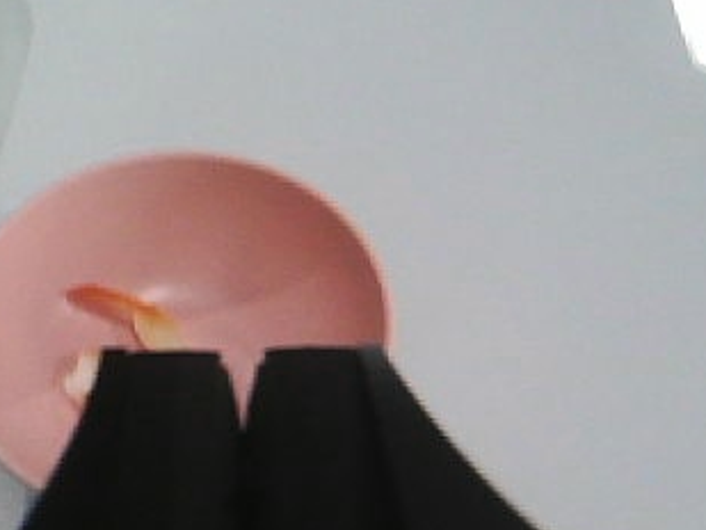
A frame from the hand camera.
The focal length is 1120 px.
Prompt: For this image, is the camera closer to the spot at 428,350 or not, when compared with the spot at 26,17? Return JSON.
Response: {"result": true}

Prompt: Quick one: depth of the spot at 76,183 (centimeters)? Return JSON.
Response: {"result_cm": 37.3}

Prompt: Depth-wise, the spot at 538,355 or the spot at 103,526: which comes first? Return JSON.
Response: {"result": "spot at 103,526"}

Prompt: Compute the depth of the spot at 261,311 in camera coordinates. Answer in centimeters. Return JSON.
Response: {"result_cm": 39.8}

